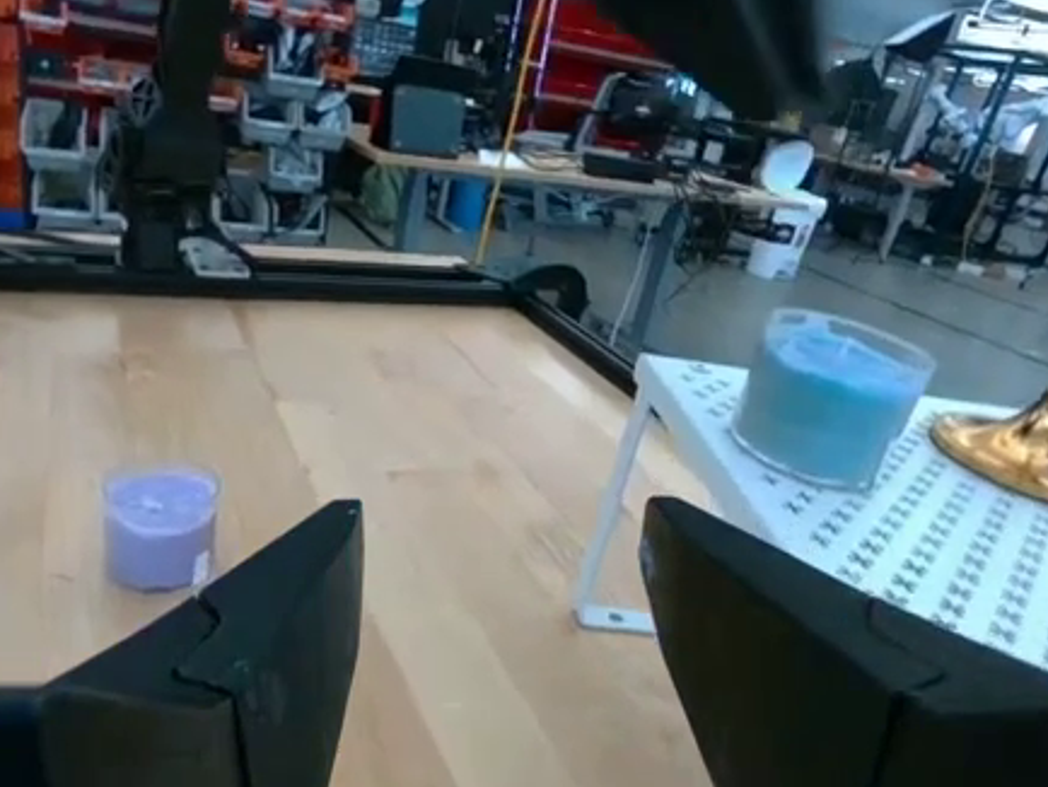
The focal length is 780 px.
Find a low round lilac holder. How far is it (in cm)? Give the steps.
Location: (162, 503)
Opposite edges: (161, 471), (161, 587)
Span in the image = 587 - 471 = 116 px
Real span: about 5.3 cm
Depth = focal length * real span / span in the image = 780 * 5.3 / 116 = 35.6 cm
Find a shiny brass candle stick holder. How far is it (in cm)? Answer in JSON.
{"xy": [1020, 450], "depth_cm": 27.9}
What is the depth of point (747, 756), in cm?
7.8
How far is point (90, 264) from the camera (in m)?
0.683
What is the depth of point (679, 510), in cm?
10.0
